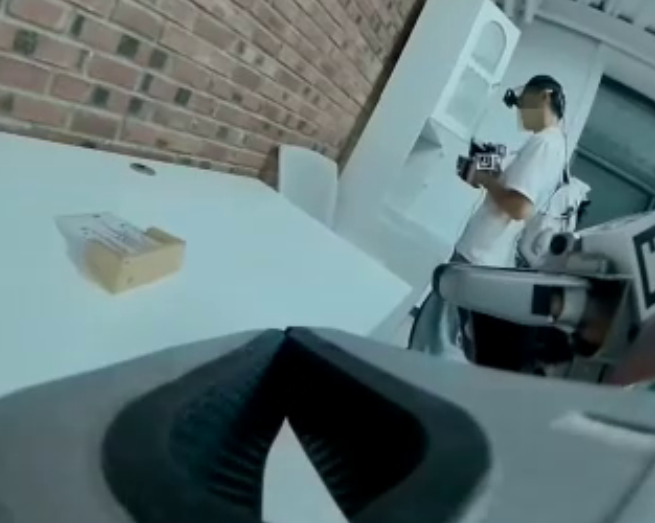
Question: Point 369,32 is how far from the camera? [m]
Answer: 1.06

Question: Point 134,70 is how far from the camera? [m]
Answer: 0.50

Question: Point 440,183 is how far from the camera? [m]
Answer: 2.05

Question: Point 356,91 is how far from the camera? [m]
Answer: 1.26

